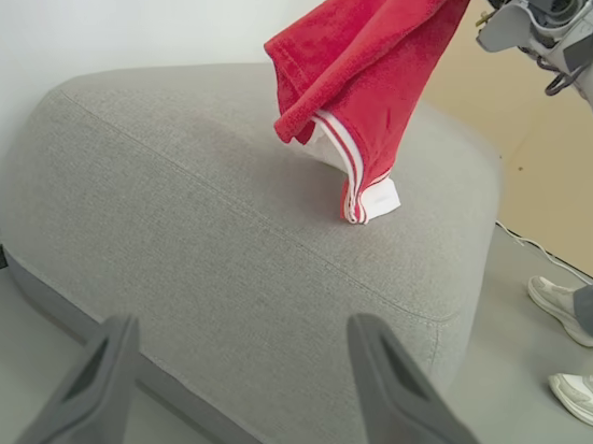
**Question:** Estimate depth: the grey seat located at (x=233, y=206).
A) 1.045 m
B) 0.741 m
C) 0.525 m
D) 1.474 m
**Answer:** C

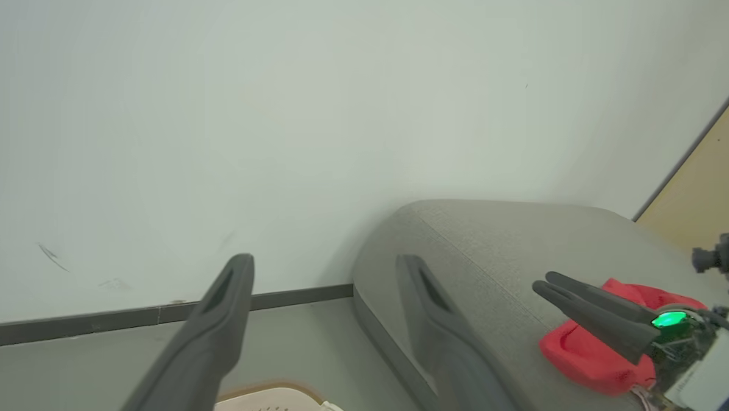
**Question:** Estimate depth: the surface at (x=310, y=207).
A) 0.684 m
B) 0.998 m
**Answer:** A

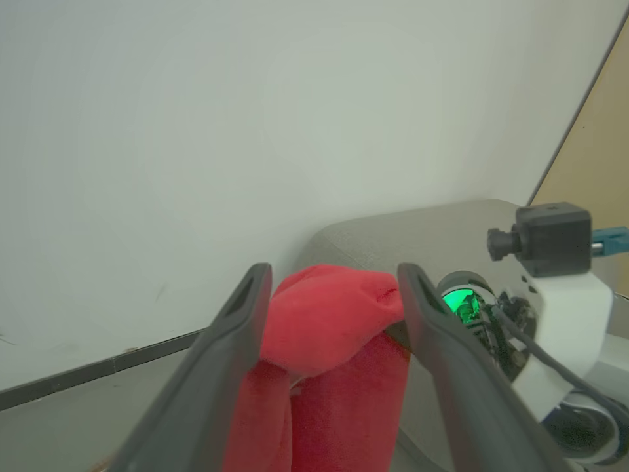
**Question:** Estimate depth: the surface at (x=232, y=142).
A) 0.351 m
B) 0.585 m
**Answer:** B

